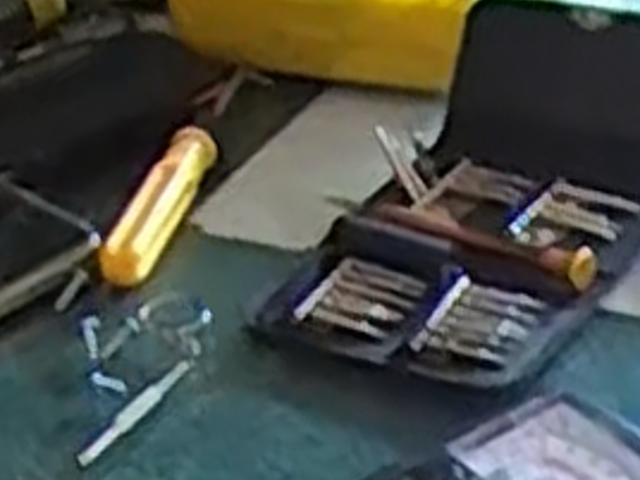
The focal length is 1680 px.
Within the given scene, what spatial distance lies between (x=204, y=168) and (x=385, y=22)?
0.417 feet

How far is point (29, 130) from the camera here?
0.647m

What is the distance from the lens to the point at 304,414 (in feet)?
1.752

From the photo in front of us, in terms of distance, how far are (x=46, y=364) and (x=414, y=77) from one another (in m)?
0.247

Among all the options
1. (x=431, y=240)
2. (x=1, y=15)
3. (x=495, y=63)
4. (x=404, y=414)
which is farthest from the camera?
(x=1, y=15)

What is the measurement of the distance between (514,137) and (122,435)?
0.228 m

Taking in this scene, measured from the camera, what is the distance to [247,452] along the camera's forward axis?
20.50 inches

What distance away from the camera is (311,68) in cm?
72.8

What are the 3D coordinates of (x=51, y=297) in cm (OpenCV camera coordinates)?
(-9.4, 2.0, 58.8)

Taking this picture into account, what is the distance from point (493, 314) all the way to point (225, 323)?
0.090 metres

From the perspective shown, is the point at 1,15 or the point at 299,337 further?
the point at 1,15

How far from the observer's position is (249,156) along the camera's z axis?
67.8 centimetres

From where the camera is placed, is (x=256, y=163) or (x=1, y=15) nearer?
(x=256, y=163)

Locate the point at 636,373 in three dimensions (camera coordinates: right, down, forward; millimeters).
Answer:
(100, 42, 541)

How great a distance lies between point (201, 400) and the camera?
0.545 meters

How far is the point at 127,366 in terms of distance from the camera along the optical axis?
55.7 centimetres

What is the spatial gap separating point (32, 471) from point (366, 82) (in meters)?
0.283

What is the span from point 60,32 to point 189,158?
0.493 feet

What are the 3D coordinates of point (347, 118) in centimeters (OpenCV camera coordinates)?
(1.1, -5.1, 70.4)

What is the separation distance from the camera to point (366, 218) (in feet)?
1.967

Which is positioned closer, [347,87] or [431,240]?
[431,240]

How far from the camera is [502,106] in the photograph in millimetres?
669

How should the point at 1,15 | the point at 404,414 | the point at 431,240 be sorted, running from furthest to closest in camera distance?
the point at 1,15, the point at 431,240, the point at 404,414
